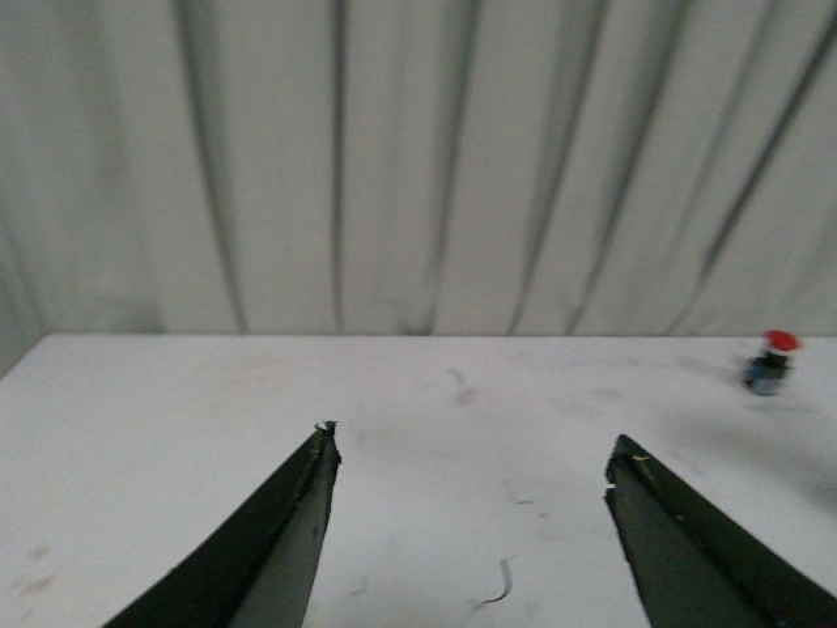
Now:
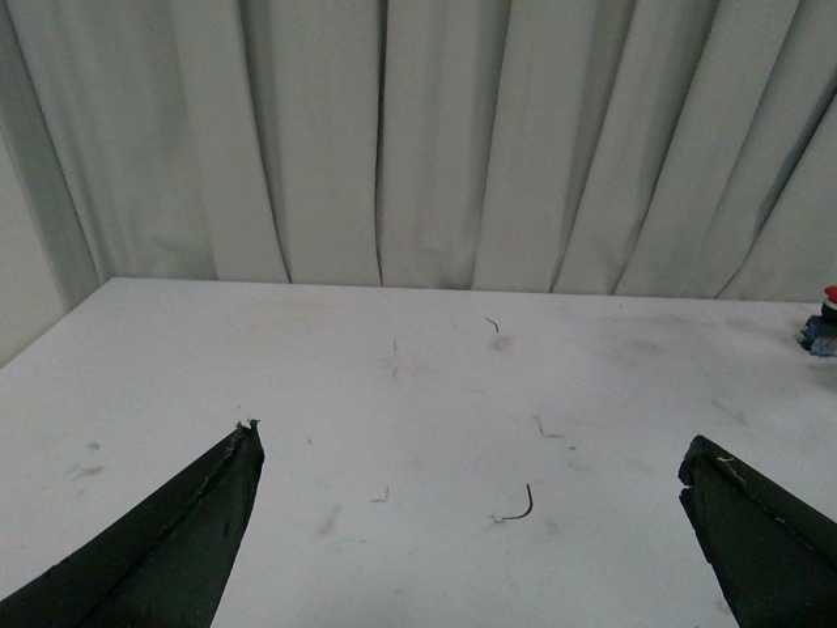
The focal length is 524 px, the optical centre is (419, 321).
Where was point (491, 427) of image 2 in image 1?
[463, 495]
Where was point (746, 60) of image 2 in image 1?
[695, 126]
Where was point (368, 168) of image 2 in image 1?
[326, 222]
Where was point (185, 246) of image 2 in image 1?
[129, 299]
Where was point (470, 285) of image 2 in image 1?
[430, 330]
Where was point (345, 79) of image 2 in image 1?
[302, 135]
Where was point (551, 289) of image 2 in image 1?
[510, 332]
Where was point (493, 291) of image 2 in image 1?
[454, 335]
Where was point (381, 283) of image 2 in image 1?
[340, 331]
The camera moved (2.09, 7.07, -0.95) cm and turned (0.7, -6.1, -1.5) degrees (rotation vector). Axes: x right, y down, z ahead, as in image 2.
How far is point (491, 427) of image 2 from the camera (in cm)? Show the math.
Same point in image 1: (463, 495)
Lens distortion: small
Without the rotation = (463, 495) rotated by (-0.7, 6.1, 1.5) degrees = (515, 507)
Parallax in y = 507 - 427 = 80 px
Pixels from centre = 507 - 321 = 186 px
Depth = (focal length * move down - pixels from centre * move ahead) / parallax = (524 * 7.07 - 186 * (-0.95)) / 80 = (3704.68 - (-176.7)) / 80 = 3881.38 / 80 = 48.5 cm
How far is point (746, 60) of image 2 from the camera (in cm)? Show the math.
Same point in image 1: (695, 126)
Lens distortion: small
Without the rotation = (695, 126) rotated by (-0.7, 6.1, 1.5) degrees = (775, 129)
Parallax in y = 129 - 60 = 69 px
Pixels from centre = 129 - 321 = -192 px
Depth = (focal length * move down - pixels from centre * move ahead) / parallax = (524 * 7.07 - (-192) * (-0.95)) / 69 = (3704.68 - 182.4) / 69 = 3522.28 / 69 = 51.0 cm
